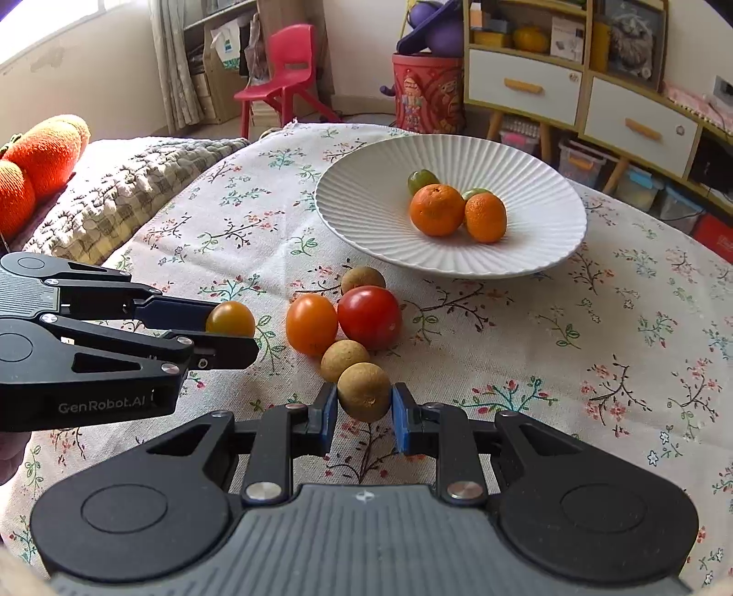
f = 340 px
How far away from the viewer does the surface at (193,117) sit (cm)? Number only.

160.3

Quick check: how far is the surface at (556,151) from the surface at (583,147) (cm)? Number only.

10.8

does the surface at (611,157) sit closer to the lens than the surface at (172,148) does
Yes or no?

No

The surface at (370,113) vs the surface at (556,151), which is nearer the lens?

surface at (556,151)

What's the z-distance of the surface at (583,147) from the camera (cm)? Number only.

83.2

